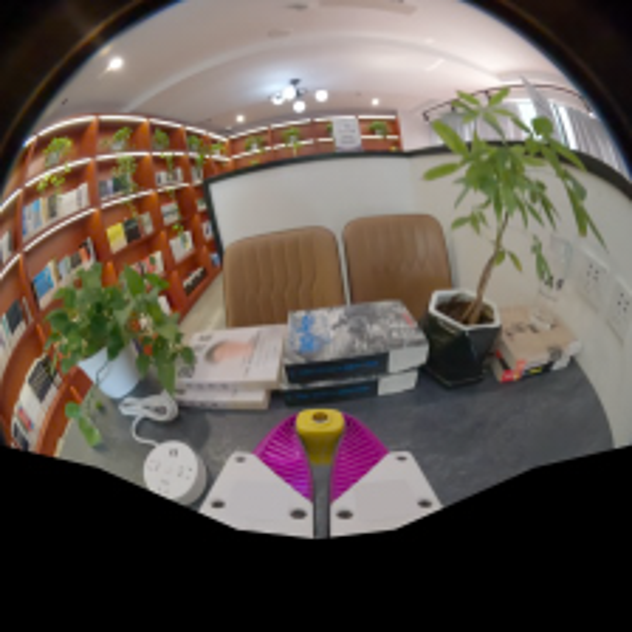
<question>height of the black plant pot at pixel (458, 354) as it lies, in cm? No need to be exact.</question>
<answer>Approx. 11 cm</answer>
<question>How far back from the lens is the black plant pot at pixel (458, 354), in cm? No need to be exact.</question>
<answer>Approx. 31 cm</answer>
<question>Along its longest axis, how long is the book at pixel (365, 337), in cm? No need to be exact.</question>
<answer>Approx. 20 cm</answer>
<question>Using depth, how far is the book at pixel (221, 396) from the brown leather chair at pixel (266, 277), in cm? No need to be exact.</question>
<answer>Approx. 53 cm</answer>
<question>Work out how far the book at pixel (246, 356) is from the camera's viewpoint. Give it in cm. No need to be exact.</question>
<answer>Approx. 41 cm</answer>
